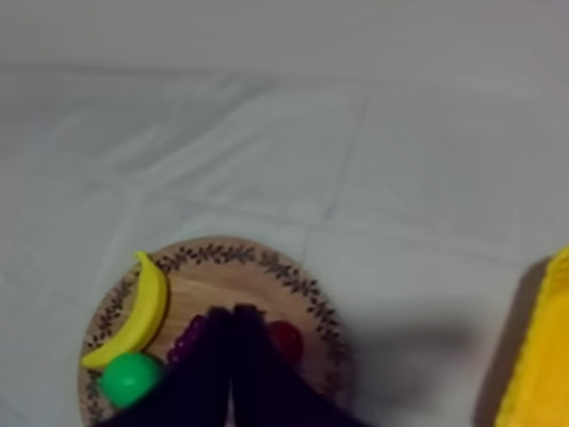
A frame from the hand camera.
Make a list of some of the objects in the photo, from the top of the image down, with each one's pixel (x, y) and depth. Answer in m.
- round wooden board: [203, 273]; 0.532 m
- yellow banana: [148, 312]; 0.502 m
- green ball: [127, 379]; 0.446 m

